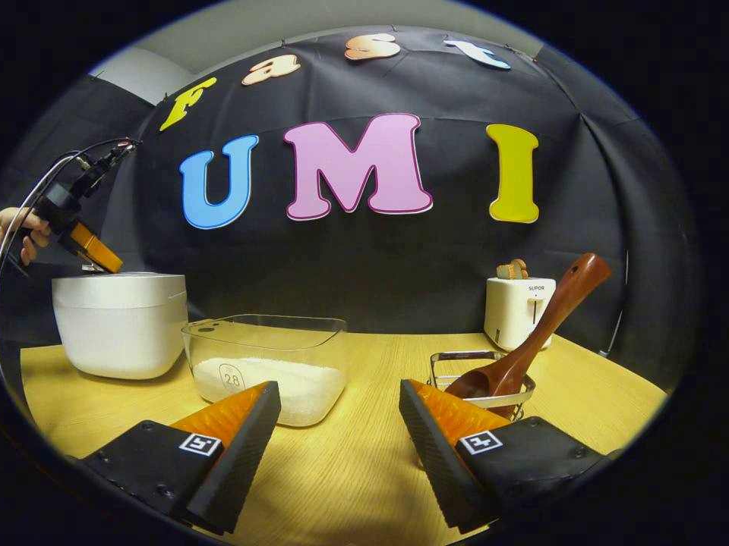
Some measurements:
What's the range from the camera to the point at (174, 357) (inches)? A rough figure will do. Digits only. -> 12
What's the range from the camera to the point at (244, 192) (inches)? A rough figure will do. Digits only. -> 23
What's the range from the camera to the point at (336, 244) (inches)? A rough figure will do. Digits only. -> 23
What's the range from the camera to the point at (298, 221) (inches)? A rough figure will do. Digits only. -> 23
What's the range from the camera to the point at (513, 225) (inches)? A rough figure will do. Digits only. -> 21
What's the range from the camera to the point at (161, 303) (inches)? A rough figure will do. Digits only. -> 11
